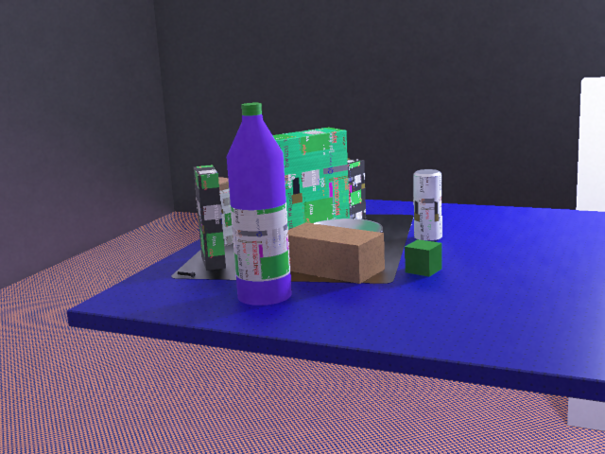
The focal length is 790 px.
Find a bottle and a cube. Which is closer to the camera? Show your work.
Bottle: at (258, 212), depth ~ 120.2 cm
Cube: at (423, 257), depth ~ 132.6 cm
Compare the depths: 120.2 < 132.6
Closer to the camera: bottle
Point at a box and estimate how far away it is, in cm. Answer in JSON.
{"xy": [336, 252], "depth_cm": 132.1}
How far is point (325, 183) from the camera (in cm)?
156.7
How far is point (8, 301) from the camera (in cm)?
405.2
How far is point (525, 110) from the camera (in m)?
4.50
